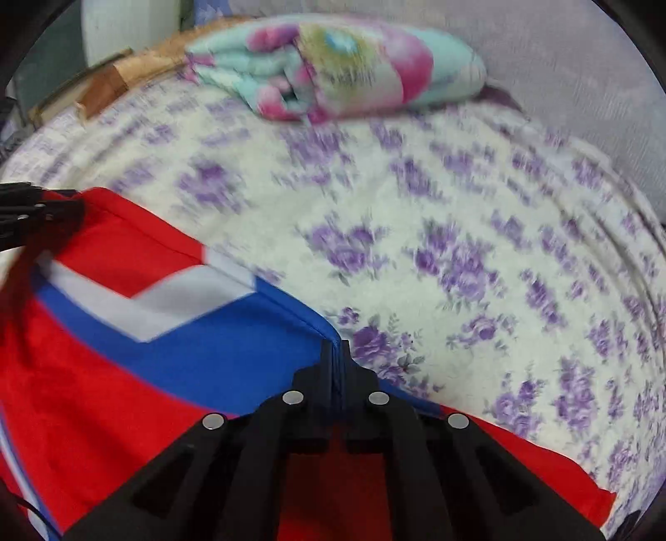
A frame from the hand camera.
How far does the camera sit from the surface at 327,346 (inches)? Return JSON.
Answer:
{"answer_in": 4.5}
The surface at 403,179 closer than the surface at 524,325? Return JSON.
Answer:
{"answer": false}
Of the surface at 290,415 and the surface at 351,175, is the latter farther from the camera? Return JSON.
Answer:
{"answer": true}
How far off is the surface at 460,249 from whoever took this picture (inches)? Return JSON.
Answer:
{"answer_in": 6.9}
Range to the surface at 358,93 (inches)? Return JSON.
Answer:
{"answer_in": 7.9}
